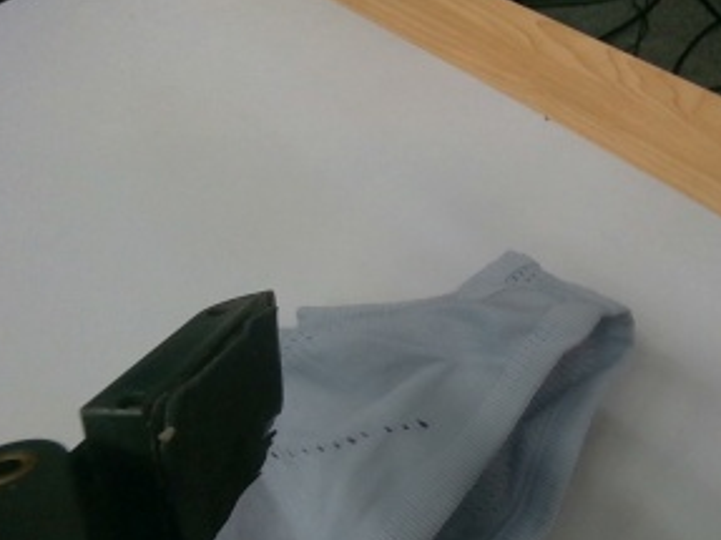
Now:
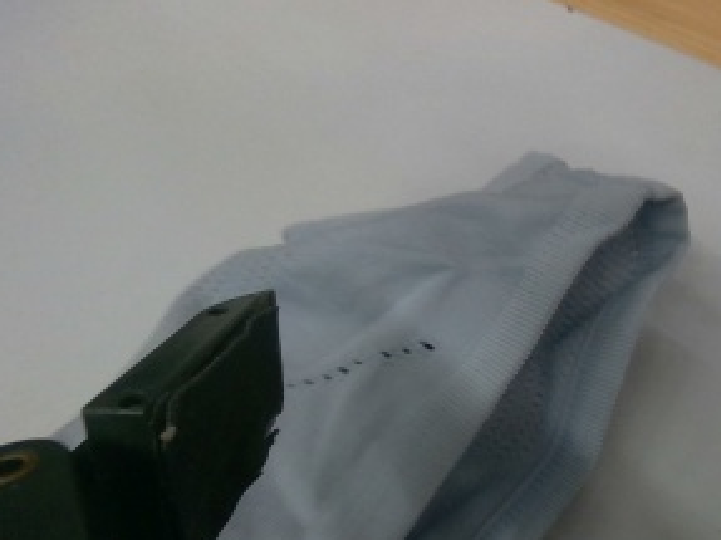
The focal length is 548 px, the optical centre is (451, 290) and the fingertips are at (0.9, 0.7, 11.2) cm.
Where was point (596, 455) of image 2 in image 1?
[554, 519]
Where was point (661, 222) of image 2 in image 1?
[614, 330]
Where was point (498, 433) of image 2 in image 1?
[473, 496]
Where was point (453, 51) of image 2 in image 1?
[443, 146]
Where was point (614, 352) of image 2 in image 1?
[571, 432]
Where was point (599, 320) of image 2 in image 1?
[560, 405]
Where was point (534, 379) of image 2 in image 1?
[505, 452]
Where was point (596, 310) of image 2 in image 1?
[559, 396]
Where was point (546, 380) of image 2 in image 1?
[515, 453]
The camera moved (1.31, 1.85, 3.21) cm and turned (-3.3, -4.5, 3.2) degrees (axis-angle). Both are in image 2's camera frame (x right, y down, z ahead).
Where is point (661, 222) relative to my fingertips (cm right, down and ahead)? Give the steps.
Same point in image 1: (614, 330)
Lens distortion: small
With the camera's turn undone = (614, 330) rotated by (3.3, 4.5, -3.2) degrees = (663, 288)
Parallax in y = 288 - 222 = 66 px
Pixels from centre = 288 - 290 = -2 px
Depth = (focal length * move down - pixels from centre * move ahead) / parallax = (548 * 1.85 - (-2) * 3.21) / 66 = (1013.8 - (-6.42)) / 66 = 1020.22 / 66 = 15.5 cm
Right of the camera = (x - centre x) * depth / focal length = (661 - 451) * 15.5 / 548 = 5.9 cm
Down from the camera = (y - centre y) * depth / focal length = (222 - 290) * 15.5 / 548 = -1.9 cm
Offset = (right, down, depth) - fingertips = (5.9, -1.9, 15.5) - (0.9, 0.7, 11.2) = (5.0, -2.6, 4.3) cm
If I closed now, would that point be between the fingertips? no
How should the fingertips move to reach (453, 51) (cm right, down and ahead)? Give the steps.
Same point in image 1: (443, 146)
Lens distortion: small
With the camera's turn undone = (443, 146) rotated by (3.3, 4.5, -3.2) degrees = (477, 111)
Parallax in y = 111 - 51 = 60 px
Pixels from centre = 111 - 290 = -179 px
Depth = (focal length * move down - pixels from centre * move ahead) / parallax = (548 * 1.85 - (-179) * 3.21) / 60 = (1013.8 - (-574.59)) / 60 = 1588.39 / 60 = 26.5 cm
Right of the camera = (x - centre x) * depth / focal length = (453 - 451) * 26.5 / 548 = 0.1 cm
Down from the camera = (y - centre y) * depth / focal length = (51 - 290) * 26.5 / 548 = -11.6 cm
Offset = (right, down, depth) - fingertips = (0.1, -11.6, 26.5) - (0.9, 0.7, 11.2) = (-0.8, -12.3, 15.3) cm
If I closed now, would that point be between the fingertips? no
